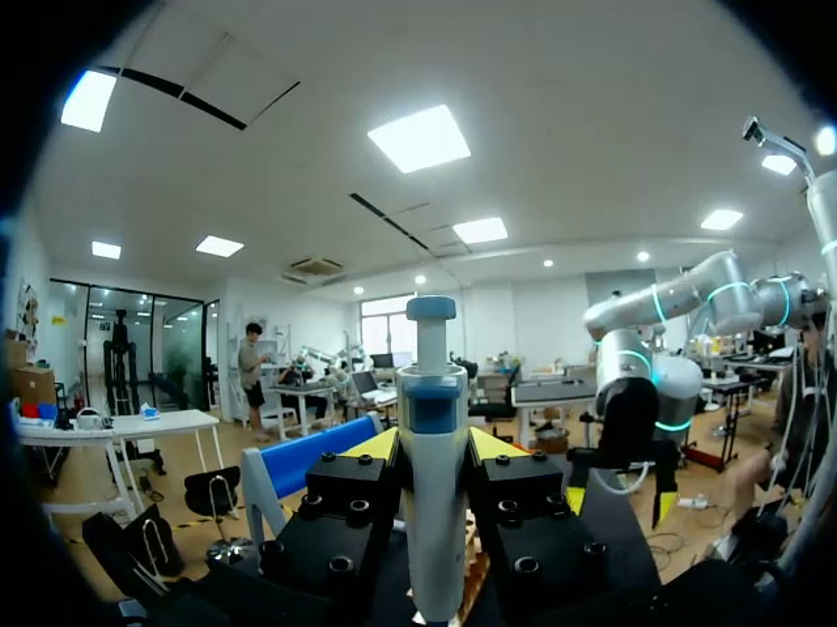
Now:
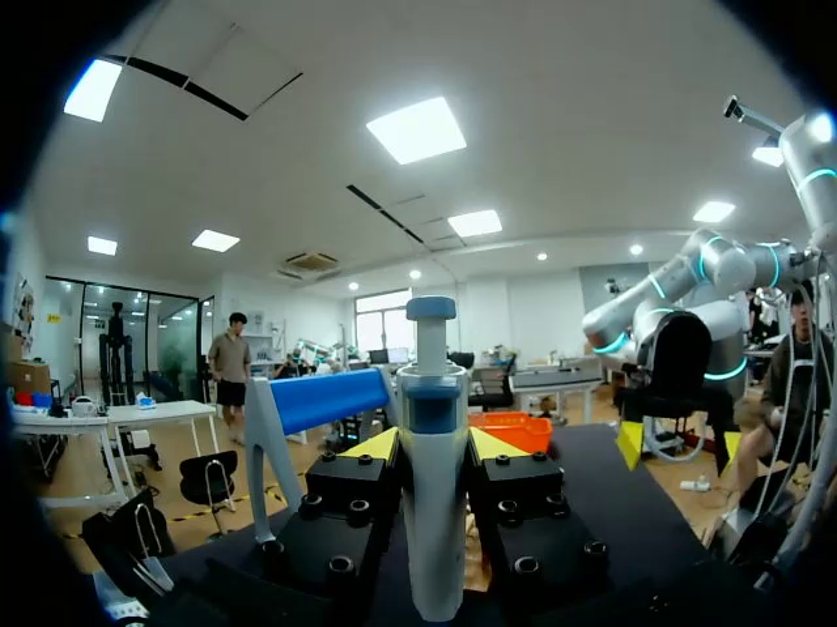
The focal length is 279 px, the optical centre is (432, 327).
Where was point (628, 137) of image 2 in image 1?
[636, 146]
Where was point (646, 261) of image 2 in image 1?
[653, 268]
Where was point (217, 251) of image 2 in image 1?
[222, 256]
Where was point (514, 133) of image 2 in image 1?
[520, 142]
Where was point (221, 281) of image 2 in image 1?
[226, 285]
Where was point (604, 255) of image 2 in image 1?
[611, 262]
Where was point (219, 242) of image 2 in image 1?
[223, 247]
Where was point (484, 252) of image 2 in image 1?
[489, 259]
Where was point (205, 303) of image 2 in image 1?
[211, 306]
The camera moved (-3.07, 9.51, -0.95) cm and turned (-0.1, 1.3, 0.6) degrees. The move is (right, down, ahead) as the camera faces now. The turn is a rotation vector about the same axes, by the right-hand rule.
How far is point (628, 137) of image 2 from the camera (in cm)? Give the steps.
Match in image 1: (636, 146)
Lens distortion: too large to triangulate
Depth ≈ 151.4 cm
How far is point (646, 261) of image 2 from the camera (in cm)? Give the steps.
Match in image 1: (653, 268)
Lens distortion: too large to triangulate
Depth ≈ 451.4 cm
